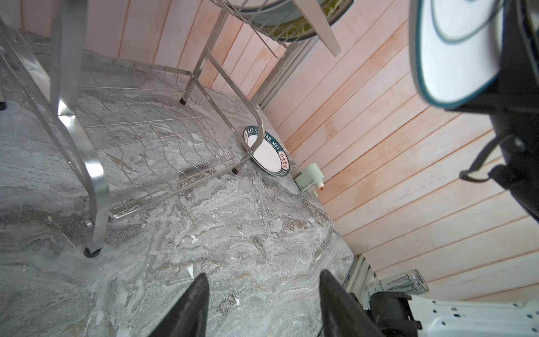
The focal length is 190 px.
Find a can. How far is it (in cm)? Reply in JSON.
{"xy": [402, 281], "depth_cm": 52.7}
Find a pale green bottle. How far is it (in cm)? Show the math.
Position in the image: (310, 178)
Edge pixels: (301, 190), (322, 173)
Size in pixels = sqrt((322 - 301)^2 + (190 - 173)^2) = 27 px
Real size ≈ 9.1 cm
Distance = focal length * real size / size in pixels = 190 * 9.1 / 27 = 64.0 cm
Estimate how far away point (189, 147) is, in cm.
44.0
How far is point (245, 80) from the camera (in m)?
0.76
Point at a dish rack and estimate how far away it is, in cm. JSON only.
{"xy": [96, 175], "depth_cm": 16.0}
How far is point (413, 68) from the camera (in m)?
0.11
